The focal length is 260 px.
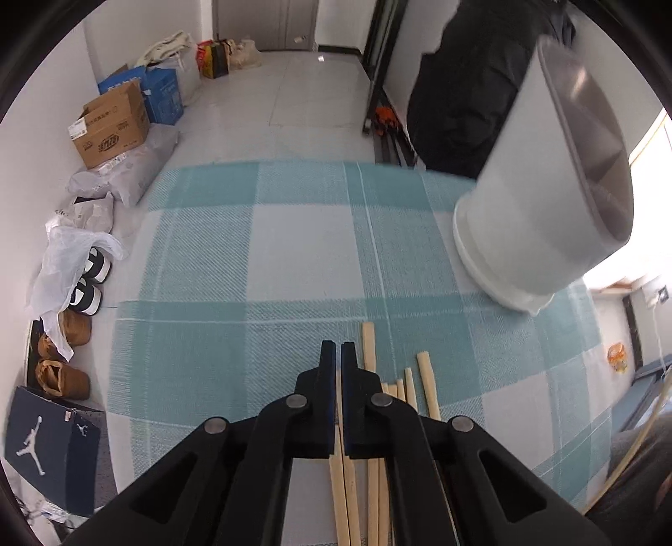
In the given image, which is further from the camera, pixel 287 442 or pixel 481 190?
pixel 481 190

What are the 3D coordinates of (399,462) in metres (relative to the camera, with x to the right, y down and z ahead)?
(0.016, 0.044, 0.053)

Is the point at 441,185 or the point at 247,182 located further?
the point at 441,185

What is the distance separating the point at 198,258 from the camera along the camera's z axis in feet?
0.466

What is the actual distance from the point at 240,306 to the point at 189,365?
1.71 inches

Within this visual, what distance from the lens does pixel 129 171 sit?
21.23 inches

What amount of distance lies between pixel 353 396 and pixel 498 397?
0.118 meters

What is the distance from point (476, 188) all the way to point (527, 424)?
17.1cm

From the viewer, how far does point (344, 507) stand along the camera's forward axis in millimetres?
96

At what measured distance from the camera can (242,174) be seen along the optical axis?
0.177 metres

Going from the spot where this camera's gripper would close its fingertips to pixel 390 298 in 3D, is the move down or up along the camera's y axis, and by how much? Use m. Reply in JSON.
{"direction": "up", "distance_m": 0.028}

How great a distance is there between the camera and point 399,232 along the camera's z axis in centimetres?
17.5

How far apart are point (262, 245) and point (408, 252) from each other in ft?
0.312

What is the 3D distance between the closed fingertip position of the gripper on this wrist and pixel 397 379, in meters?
0.037

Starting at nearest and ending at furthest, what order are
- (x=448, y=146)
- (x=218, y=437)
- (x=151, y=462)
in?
(x=218, y=437) → (x=151, y=462) → (x=448, y=146)

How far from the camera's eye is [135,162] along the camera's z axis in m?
0.554

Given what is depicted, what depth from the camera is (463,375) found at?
0.451 ft

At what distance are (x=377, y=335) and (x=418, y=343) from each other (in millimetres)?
25

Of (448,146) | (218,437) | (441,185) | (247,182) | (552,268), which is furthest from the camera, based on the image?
(448,146)

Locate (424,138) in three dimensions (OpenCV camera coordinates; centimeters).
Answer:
(16.7, -27.8, 40.8)

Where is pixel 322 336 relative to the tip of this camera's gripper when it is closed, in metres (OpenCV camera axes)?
(-0.007, -0.009, 0.005)

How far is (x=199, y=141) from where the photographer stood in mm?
765

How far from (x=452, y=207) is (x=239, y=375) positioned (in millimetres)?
200

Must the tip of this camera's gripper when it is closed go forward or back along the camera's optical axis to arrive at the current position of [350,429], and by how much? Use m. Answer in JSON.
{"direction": "back", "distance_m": 0.062}

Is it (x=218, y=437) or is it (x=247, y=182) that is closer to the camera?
(x=218, y=437)

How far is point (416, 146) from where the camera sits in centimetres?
44.9

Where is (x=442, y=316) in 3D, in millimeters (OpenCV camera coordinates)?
(67, 18, 152)
